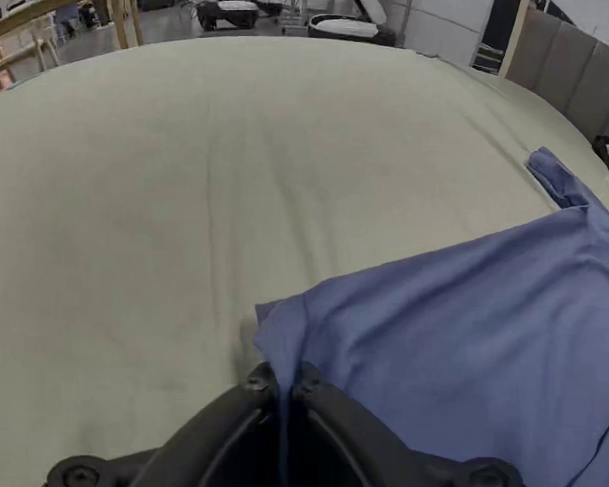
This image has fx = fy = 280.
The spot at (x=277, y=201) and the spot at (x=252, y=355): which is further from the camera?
The spot at (x=277, y=201).
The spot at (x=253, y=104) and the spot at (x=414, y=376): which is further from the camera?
The spot at (x=253, y=104).
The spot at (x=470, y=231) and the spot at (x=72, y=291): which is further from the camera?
The spot at (x=470, y=231).
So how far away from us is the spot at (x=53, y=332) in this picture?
0.118 meters.
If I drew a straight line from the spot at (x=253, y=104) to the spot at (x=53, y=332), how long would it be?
0.305 meters.
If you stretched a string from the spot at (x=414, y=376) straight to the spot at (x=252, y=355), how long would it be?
0.092 meters.
